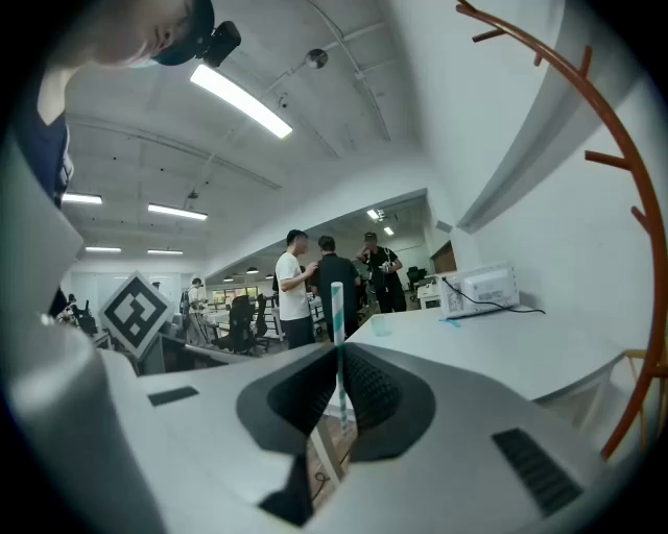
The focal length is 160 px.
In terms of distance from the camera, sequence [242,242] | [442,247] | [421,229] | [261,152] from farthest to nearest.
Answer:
[421,229] → [242,242] → [442,247] → [261,152]

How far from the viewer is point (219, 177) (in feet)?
8.71

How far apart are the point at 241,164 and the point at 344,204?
7.009 ft

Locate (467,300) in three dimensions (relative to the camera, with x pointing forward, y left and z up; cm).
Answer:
(68.7, -68.5, -18.3)

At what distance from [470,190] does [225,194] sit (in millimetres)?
4596

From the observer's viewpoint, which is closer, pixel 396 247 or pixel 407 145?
pixel 407 145

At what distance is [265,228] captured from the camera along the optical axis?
3.50 meters

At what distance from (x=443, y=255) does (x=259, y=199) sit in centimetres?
493.9

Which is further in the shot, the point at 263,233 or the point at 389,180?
the point at 263,233

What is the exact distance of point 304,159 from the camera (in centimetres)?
266.5

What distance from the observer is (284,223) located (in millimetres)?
3191

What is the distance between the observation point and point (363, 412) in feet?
0.23

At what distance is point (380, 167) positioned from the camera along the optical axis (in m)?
2.20

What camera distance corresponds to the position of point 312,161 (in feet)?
9.05

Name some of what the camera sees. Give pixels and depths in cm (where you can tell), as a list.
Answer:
- teal-and-white striped straw (337, 313)
- cup (383, 325): 78.7 cm

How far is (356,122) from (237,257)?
437.7 cm

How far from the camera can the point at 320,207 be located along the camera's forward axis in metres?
2.73

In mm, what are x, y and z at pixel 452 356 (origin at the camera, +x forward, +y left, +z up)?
(426, -393, -308)
